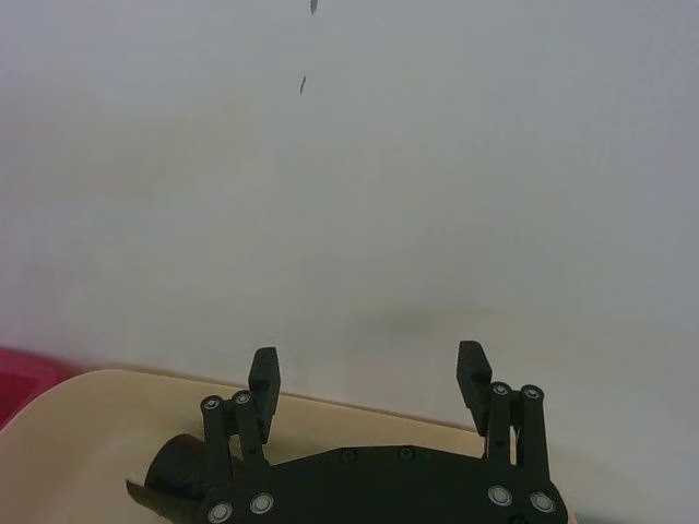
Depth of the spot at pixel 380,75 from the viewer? Around 14.7 centimeters.
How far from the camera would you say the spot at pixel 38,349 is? Around 34.6 centimeters.
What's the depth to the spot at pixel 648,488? Looks like 25.2 centimeters.
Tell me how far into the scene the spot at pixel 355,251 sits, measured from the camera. I'd estimate 19.8 centimeters.
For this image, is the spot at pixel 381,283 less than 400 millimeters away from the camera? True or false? True
